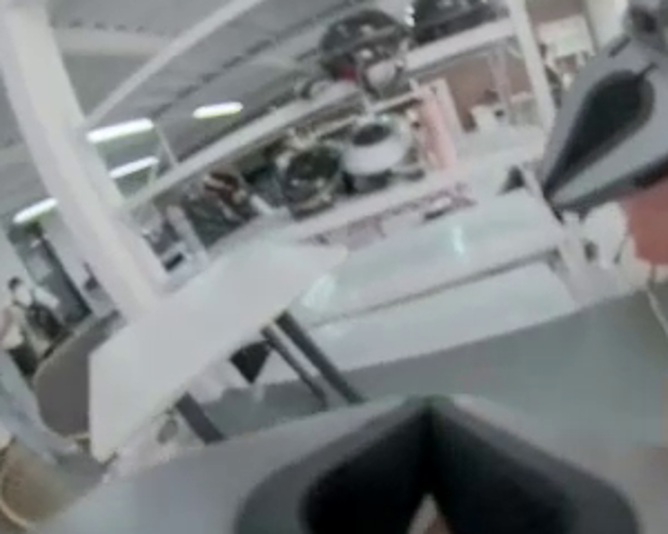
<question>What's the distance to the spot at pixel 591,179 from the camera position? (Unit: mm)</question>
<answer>141</answer>
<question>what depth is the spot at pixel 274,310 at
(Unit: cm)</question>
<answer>74</answer>
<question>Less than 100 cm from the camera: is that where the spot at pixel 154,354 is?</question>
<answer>Yes</answer>
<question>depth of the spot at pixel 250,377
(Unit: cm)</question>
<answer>216</answer>
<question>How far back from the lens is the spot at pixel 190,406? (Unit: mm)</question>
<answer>806</answer>
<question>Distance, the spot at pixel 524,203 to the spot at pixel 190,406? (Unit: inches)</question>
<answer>61</answer>
